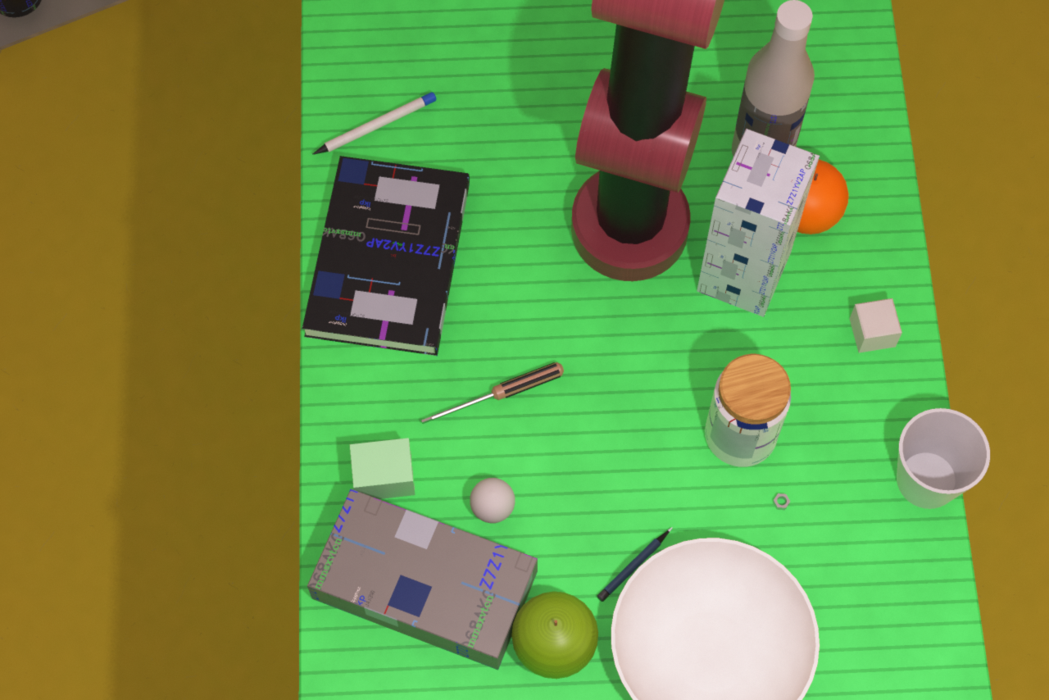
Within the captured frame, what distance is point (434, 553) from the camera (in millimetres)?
1588

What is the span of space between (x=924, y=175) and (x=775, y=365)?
109.9cm

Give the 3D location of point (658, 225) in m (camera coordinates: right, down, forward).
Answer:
(0.123, -0.114, 1.700)

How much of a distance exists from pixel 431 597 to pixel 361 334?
26.4cm

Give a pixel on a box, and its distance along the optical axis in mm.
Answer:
(756, 221), 1569 mm

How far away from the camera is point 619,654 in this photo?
1.557 meters

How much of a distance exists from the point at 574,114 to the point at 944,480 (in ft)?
1.634

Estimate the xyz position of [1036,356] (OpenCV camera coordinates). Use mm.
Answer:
(682, 8, 2479)

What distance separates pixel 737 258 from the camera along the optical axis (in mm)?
1641

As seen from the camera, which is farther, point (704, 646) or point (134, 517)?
point (134, 517)

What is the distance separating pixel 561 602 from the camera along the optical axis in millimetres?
1551

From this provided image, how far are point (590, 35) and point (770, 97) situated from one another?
26.0cm

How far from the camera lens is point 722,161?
1787mm

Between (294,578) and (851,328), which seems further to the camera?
(294,578)

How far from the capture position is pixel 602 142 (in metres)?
1.554

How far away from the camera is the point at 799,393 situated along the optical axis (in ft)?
5.550

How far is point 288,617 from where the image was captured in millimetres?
2337

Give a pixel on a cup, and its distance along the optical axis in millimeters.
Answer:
(940,457), 1663 millimeters

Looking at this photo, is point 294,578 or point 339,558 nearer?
point 339,558
